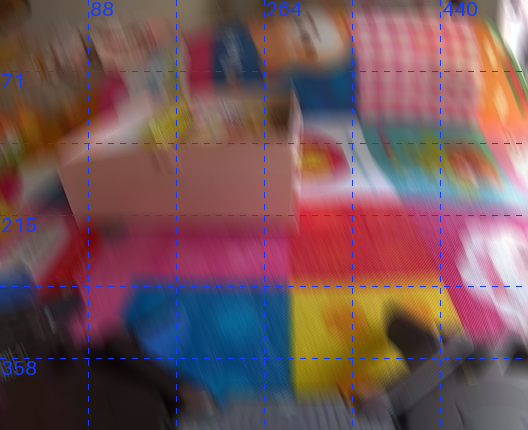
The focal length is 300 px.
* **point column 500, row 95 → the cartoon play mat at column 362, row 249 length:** 39.7 cm
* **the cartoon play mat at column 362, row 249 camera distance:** 20.1 cm
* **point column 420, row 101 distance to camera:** 36.7 cm
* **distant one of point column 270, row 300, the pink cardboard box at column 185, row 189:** the pink cardboard box at column 185, row 189
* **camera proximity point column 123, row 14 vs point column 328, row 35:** point column 328, row 35
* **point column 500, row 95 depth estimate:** 33.8 cm
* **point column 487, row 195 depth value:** 24.7 cm
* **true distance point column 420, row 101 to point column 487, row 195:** 18.7 cm
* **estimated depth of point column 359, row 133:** 36.8 cm
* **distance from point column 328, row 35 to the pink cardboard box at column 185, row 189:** 34.3 cm
